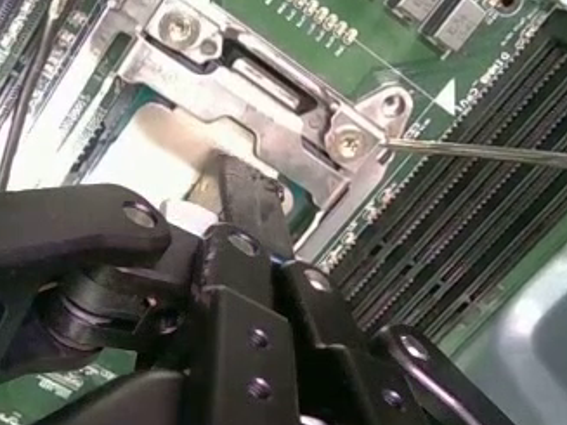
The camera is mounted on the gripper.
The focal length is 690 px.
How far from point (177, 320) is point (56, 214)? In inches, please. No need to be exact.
~1 inch
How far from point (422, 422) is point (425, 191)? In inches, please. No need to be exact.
~3 inches
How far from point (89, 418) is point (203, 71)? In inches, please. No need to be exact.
~4 inches
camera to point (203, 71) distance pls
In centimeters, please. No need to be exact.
~15 centimeters
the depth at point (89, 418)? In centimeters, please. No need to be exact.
~7 centimeters
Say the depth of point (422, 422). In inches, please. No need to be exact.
~4 inches
